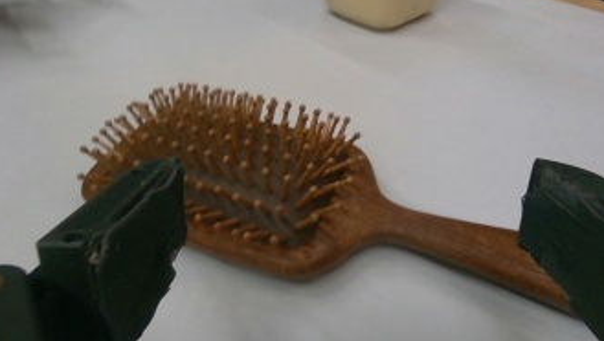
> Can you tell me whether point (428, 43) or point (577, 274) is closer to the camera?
point (577, 274)
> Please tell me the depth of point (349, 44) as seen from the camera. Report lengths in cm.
about 31.6 cm
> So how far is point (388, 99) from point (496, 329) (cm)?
about 15.2 cm
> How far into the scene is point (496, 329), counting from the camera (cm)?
about 14.5 cm
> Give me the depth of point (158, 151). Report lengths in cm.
about 19.4 cm
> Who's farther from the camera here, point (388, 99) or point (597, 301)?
point (388, 99)
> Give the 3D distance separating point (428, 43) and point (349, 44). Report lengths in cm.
about 6.3 cm
